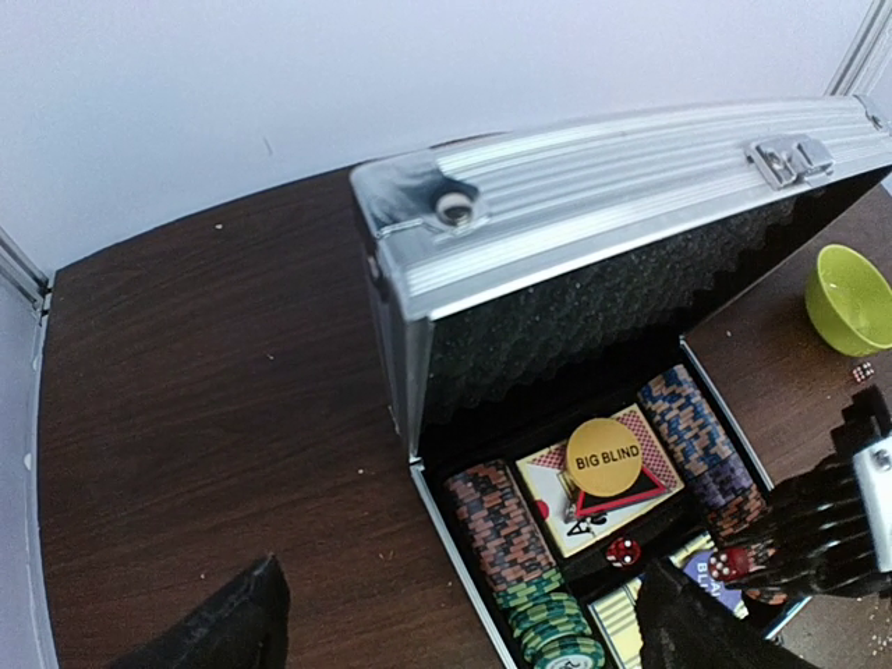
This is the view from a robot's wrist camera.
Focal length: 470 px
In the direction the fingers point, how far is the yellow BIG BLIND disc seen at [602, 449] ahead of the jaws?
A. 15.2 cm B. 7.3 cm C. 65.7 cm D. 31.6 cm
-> A
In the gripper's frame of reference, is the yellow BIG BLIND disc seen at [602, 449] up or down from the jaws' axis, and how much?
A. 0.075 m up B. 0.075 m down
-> B
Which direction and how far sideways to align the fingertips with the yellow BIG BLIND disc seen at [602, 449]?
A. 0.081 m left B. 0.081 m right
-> B
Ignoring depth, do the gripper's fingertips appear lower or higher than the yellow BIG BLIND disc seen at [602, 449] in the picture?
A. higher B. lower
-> B
